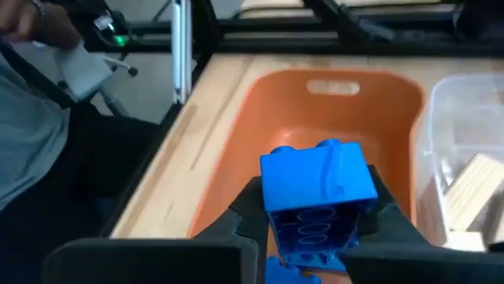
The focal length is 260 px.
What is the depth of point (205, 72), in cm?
39.0
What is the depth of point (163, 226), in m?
0.260
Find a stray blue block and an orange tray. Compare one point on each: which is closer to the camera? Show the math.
Stray blue block: at (319, 190), depth ≈ 7.7 cm
Orange tray: at (310, 106), depth ≈ 27.1 cm
Comparison: 7.7 < 27.1
Answer: stray blue block
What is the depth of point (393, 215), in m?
0.072
